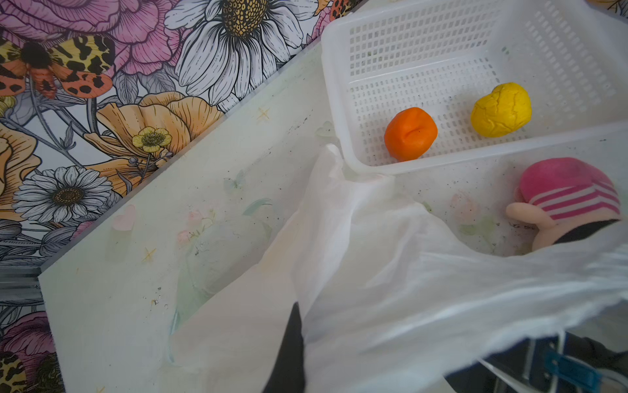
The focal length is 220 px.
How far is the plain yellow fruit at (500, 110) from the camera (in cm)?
30.8
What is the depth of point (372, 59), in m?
0.409
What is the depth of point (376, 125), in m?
0.404
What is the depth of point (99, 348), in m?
0.367
